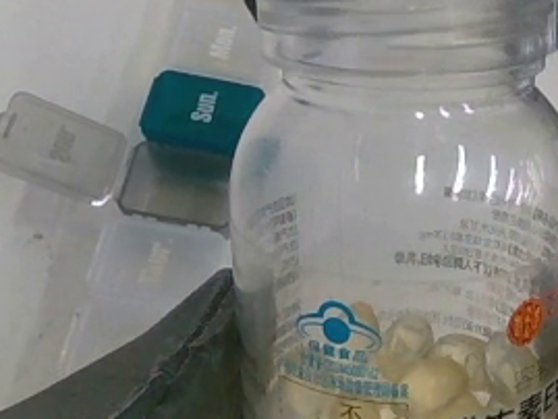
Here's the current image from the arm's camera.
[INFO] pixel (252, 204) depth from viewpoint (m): 0.11
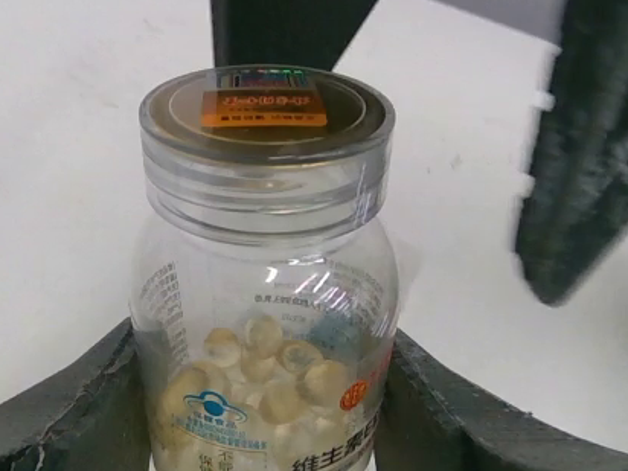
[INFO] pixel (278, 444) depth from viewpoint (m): 0.10
